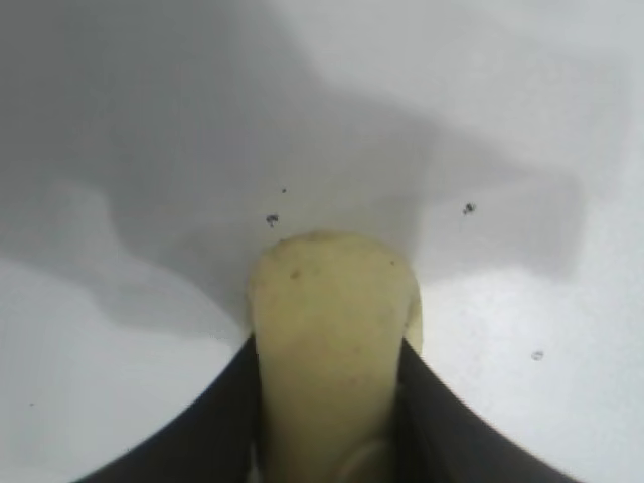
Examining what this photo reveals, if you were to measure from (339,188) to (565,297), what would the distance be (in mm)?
59

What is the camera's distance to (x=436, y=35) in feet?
0.348

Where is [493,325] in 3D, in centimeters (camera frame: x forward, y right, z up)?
(12.3, 4.0, -2.3)

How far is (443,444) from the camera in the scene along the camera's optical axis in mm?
73

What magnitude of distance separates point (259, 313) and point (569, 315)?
0.073 m

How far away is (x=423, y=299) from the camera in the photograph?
0.122 meters

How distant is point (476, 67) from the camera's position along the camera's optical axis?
0.353 ft

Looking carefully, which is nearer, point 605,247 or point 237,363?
point 237,363

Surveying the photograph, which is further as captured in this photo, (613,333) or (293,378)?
(613,333)

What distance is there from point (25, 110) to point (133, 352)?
61mm

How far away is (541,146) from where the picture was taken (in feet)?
0.366

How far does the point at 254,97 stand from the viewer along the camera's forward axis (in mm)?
110

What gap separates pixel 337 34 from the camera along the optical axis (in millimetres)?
107

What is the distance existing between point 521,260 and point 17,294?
0.390 ft

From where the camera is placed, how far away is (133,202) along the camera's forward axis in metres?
0.118

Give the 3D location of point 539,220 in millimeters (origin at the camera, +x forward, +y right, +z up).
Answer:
(116, 48, 2)

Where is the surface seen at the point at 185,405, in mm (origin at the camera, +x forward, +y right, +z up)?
(132, -36, -45)

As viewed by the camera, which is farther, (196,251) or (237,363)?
(196,251)

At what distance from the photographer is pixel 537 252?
4.65 inches

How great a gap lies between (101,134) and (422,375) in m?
0.084

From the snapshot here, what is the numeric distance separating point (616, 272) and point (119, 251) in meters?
0.115
